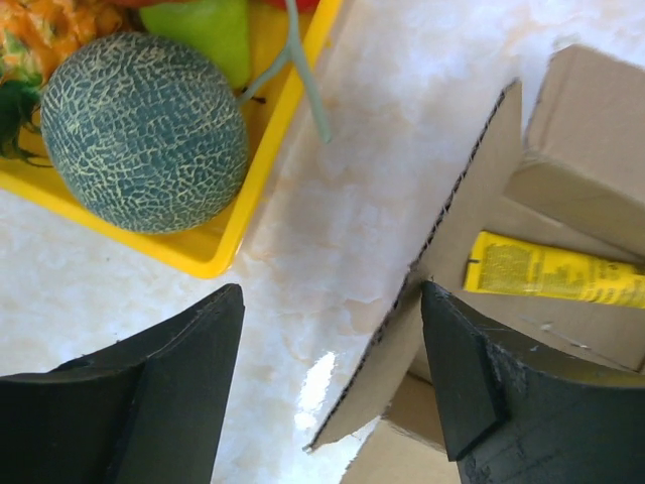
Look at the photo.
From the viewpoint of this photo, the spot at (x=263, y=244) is 12 inches away.
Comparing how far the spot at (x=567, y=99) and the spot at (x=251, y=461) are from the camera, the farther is the spot at (x=251, y=461).
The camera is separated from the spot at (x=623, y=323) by 12 inches.
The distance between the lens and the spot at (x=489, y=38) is 12 inches.
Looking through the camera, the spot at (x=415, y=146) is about 12 inches away.
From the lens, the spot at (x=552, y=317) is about 12 inches away.
